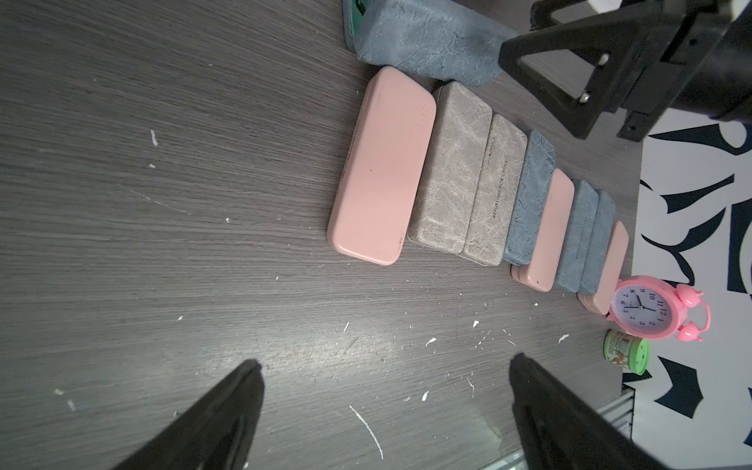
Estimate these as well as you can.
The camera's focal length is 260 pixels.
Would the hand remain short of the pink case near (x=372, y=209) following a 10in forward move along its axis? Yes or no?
No.
